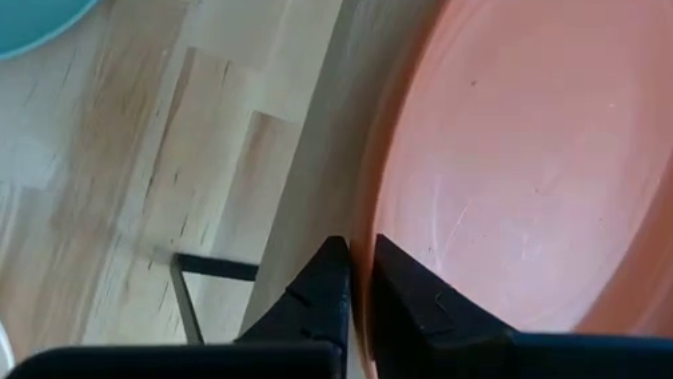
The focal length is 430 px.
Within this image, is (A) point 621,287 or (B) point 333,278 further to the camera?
(A) point 621,287

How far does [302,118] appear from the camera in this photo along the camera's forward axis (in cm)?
27.8

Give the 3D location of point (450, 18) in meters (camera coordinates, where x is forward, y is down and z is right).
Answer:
(0.107, -0.042, 0.028)

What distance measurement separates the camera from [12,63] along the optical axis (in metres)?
0.202

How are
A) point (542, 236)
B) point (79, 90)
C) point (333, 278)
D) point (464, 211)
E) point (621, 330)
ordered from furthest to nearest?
point (79, 90)
point (621, 330)
point (542, 236)
point (464, 211)
point (333, 278)

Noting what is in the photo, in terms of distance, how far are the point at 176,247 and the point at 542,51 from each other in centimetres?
21.8

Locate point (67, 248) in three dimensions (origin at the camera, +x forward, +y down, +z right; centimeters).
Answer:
(23.2, 3.3, -14.9)

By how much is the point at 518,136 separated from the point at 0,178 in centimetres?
24.0

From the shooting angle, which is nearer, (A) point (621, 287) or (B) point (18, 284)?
(A) point (621, 287)

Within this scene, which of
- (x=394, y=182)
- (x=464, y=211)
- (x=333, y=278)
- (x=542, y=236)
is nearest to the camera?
(x=333, y=278)

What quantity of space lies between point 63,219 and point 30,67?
0.081 meters

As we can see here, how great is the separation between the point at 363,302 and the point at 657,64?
0.487 ft

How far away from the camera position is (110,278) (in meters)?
0.246

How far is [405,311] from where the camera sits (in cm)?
7.0

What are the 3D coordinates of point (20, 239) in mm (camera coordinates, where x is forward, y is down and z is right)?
(221, 27, -168)

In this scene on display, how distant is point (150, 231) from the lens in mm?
250

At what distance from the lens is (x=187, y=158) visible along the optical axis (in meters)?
0.251

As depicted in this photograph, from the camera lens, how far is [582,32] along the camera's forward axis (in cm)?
13.9

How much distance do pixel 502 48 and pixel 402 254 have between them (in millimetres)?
71

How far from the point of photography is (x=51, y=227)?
226 millimetres

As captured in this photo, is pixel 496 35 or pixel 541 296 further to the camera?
pixel 541 296

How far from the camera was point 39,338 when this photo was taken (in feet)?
0.773

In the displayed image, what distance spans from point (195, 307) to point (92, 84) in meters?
0.146
